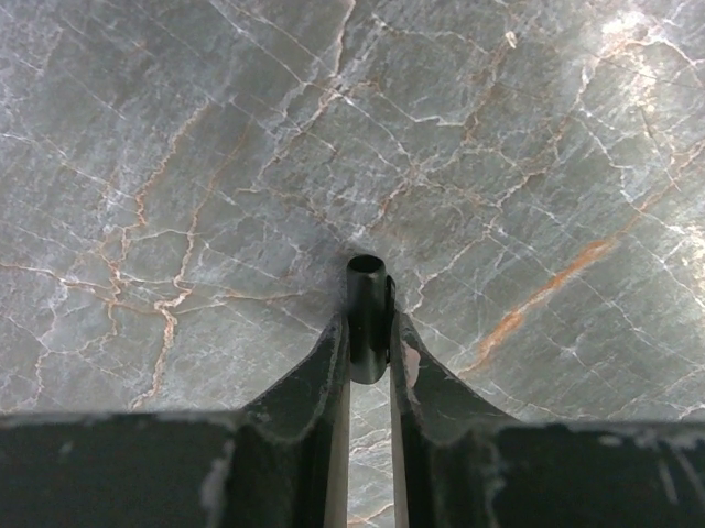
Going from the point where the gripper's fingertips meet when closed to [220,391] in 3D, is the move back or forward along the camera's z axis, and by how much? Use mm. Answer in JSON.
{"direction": "forward", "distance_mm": 22}

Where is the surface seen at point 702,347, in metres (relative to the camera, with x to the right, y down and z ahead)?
(0.115, 0.027, 0.150)

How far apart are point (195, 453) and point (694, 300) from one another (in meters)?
0.157

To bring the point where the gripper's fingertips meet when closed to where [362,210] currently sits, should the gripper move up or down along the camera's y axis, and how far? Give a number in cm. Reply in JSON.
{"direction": "up", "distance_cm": 3.4}

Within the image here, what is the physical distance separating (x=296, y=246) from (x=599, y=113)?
3.41 inches

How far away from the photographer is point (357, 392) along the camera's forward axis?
0.168m

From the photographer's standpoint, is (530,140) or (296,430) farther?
(530,140)

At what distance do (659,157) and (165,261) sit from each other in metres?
0.139

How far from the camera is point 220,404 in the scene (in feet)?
0.573

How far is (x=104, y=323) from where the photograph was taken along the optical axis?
157 mm

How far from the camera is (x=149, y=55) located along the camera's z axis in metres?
0.113

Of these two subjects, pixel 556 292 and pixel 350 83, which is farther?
pixel 556 292

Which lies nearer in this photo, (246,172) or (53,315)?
(246,172)

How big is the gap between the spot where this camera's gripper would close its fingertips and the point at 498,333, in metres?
0.041

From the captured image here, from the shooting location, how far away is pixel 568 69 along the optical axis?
0.109m

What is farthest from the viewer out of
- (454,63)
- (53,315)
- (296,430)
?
(53,315)

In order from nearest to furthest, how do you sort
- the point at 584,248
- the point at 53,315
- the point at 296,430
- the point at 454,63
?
the point at 296,430 < the point at 454,63 < the point at 584,248 < the point at 53,315

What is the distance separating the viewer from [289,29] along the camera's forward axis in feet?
0.355

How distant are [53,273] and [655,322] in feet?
0.613

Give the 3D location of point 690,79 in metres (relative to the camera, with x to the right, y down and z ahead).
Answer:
(0.080, -0.044, 0.108)

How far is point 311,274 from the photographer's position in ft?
0.468

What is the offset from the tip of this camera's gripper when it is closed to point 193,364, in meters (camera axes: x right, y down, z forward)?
(-0.060, 0.015, 0.016)

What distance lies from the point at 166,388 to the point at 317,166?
101 millimetres

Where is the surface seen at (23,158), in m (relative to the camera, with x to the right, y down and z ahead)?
(-0.086, -0.028, 0.129)

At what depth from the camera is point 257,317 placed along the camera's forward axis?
0.152m

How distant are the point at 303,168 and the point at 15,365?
127 mm

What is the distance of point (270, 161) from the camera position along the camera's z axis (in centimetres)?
12.5
